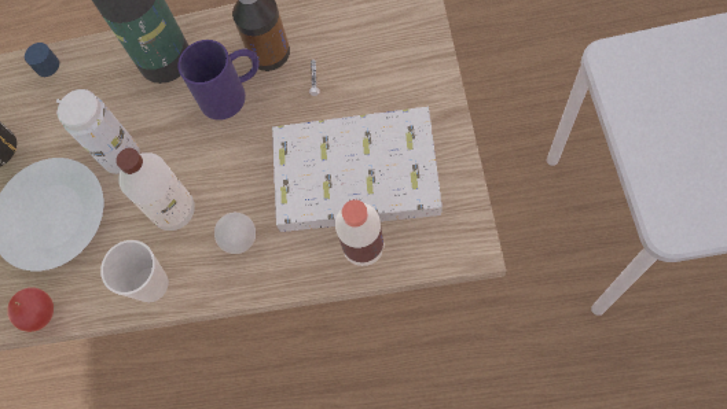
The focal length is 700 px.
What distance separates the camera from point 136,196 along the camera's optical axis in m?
0.870

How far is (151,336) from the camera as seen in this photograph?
1.709 metres

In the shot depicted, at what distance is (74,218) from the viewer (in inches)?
39.22

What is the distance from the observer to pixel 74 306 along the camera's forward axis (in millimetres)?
949

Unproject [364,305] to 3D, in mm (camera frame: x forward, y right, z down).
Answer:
(1700, 2, 243)

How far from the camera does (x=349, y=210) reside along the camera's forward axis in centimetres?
83.2

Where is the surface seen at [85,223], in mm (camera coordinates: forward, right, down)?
(986, -404, 27)

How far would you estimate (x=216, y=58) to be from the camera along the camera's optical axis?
1014 mm

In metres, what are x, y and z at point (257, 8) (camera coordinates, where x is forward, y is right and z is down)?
(0.956, -0.145, -0.267)

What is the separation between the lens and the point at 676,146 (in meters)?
1.295

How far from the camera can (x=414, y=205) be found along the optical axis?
0.933 m

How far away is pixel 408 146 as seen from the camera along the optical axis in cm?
96.6
